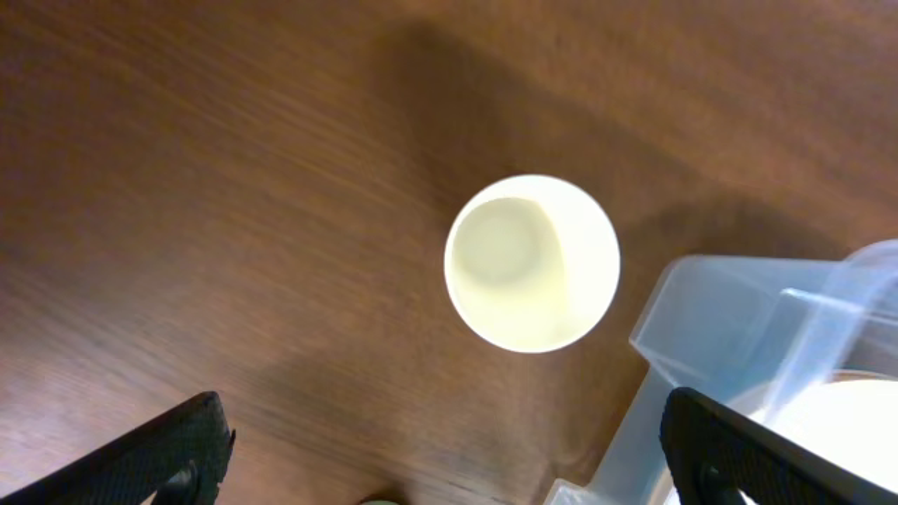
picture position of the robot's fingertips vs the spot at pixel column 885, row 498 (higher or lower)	higher
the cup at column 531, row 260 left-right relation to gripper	right
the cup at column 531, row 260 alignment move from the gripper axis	right: 49 mm and down: 55 mm
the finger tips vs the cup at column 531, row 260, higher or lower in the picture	lower
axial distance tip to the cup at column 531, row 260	179 mm
